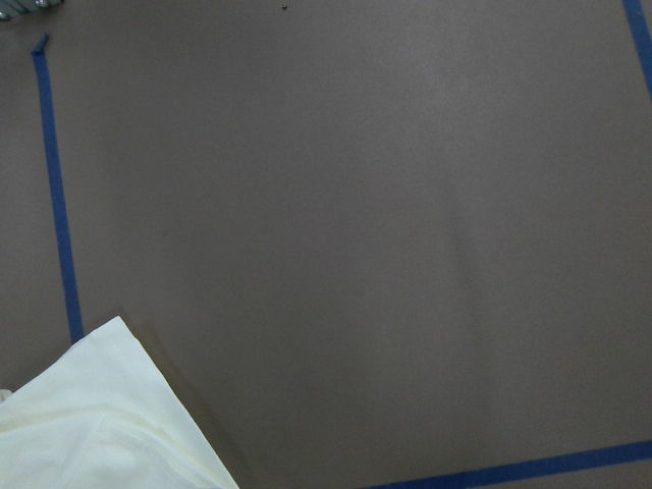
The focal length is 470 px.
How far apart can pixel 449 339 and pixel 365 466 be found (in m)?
0.09

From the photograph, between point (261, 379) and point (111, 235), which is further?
point (111, 235)

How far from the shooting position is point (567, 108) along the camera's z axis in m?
0.29

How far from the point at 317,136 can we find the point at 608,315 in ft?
0.69

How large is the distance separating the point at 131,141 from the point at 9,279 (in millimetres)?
132

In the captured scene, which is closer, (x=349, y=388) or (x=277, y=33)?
(x=349, y=388)

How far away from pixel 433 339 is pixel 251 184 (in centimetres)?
15.5

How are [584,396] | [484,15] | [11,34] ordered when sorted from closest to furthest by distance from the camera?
1. [584,396]
2. [484,15]
3. [11,34]

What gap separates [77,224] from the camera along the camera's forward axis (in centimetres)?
33.2

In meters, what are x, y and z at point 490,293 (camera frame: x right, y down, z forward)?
(0.100, 0.031, 0.289)

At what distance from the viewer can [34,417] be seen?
312mm

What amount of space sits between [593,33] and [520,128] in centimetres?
7.7

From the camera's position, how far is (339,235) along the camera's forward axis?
0.31 m

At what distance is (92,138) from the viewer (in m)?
0.34

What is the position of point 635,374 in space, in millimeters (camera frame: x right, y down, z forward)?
(179, 77, 273)

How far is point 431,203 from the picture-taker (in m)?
0.30

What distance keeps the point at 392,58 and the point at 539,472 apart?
0.27m

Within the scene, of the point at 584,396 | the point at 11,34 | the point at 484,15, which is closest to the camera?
the point at 584,396

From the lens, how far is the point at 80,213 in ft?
1.09

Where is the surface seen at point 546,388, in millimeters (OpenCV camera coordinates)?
(130, 86, 279)

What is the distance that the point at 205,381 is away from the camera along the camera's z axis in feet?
1.01

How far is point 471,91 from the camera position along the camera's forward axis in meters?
0.30

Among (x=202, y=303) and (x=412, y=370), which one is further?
(x=202, y=303)
